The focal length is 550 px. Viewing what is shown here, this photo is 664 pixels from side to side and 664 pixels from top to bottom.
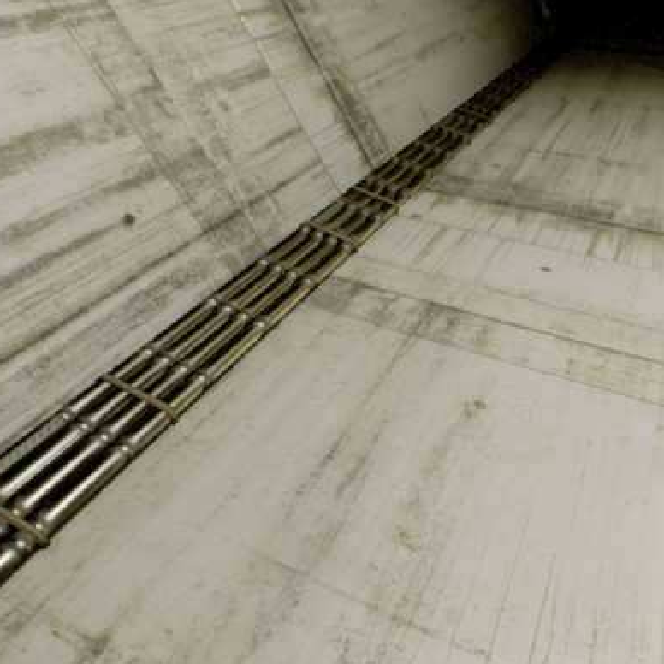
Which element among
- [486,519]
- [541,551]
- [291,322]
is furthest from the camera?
[291,322]

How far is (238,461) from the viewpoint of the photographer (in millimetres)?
1804

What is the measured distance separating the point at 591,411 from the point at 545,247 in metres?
1.32

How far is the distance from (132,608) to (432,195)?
9.73ft

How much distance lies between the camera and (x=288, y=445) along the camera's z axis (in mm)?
1855

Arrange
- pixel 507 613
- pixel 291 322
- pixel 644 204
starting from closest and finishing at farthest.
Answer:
1. pixel 507 613
2. pixel 291 322
3. pixel 644 204

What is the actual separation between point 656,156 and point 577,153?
1.92 ft

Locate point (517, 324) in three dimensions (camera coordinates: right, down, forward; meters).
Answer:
(0.83, -0.02, 2.42)

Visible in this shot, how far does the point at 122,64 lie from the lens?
2.58m

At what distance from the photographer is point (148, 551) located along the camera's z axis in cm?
153

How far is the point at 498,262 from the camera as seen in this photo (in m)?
2.88

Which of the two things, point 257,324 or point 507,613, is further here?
point 257,324

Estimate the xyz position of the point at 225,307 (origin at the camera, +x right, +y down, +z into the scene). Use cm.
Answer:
(-45, -9, 241)

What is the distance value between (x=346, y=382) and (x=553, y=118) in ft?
13.2

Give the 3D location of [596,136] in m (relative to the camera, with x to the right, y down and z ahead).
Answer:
(2.19, -1.58, 4.60)

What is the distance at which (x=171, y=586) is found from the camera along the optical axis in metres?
1.44

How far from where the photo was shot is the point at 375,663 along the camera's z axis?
4.10ft

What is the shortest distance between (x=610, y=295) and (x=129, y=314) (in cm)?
218

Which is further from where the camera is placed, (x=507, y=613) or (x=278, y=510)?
(x=278, y=510)

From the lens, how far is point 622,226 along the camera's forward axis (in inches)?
126

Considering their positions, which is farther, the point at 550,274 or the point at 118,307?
the point at 550,274

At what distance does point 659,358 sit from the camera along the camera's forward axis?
2197 millimetres

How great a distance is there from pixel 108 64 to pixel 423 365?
6.05ft
